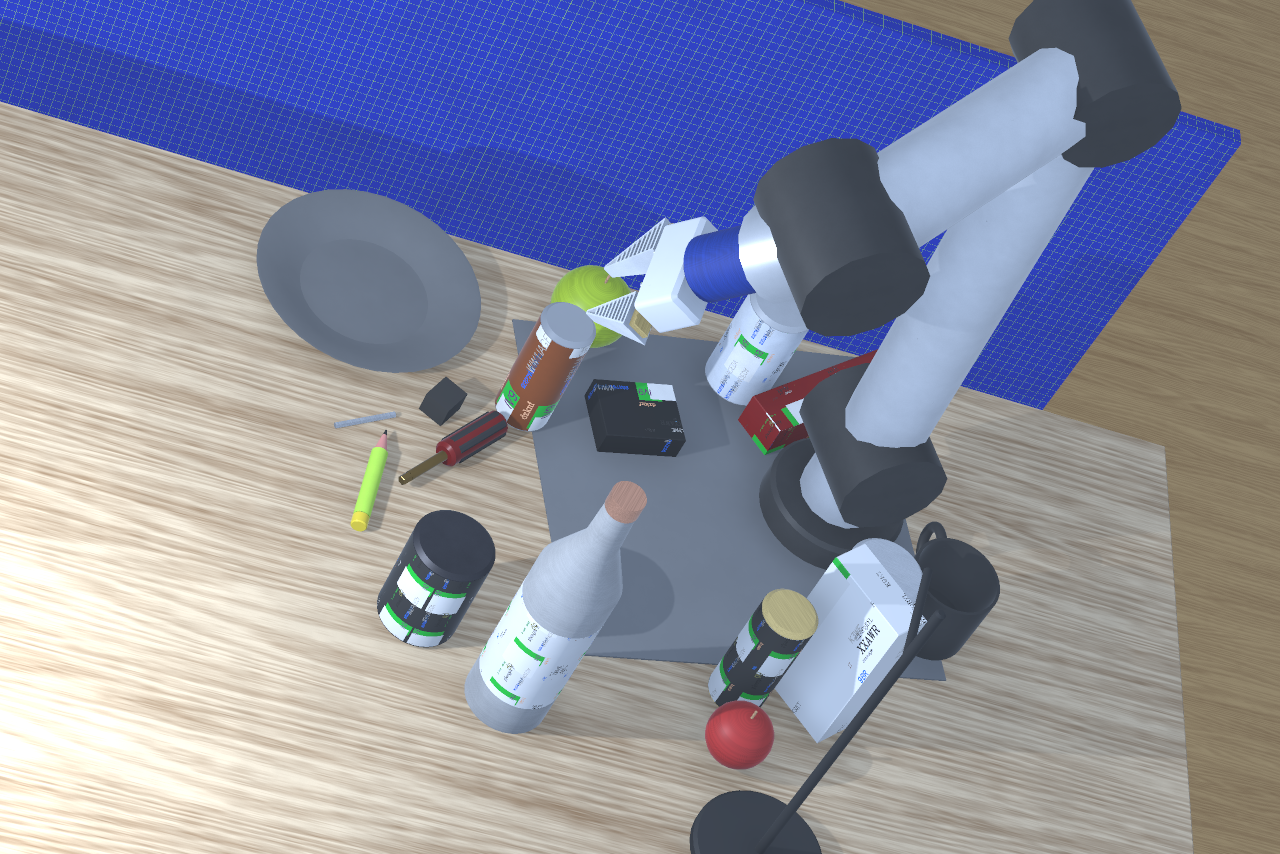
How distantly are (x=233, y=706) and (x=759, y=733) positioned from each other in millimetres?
460

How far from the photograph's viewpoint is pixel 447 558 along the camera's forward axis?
9.306ft

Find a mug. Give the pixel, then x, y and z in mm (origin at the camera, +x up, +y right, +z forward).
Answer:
[954, 590], at (-154, 295, 3153)

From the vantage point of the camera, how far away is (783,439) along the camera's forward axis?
10.466 ft

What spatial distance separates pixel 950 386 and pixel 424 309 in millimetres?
513

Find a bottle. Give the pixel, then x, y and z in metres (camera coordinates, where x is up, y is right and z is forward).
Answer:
(553, 619), at (-0.159, -0.071, 2.765)

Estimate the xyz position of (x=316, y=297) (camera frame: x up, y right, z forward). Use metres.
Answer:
(0.120, -0.299, 3.105)

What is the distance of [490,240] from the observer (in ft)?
11.897

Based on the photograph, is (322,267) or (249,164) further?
(249,164)

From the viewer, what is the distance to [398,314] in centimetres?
313.0

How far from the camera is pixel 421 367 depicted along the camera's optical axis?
3.076m

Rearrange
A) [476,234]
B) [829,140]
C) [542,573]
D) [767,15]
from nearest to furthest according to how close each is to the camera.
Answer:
[829,140], [542,573], [767,15], [476,234]

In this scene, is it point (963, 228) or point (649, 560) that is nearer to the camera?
point (963, 228)

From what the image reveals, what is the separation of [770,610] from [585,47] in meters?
0.759

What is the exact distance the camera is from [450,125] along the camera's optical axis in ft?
11.472

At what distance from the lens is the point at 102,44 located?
343.2cm

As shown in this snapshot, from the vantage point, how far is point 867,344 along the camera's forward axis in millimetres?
3725

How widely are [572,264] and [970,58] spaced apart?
1.708 ft

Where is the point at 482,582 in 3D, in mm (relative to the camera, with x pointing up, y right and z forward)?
(-132, -134, 2859)
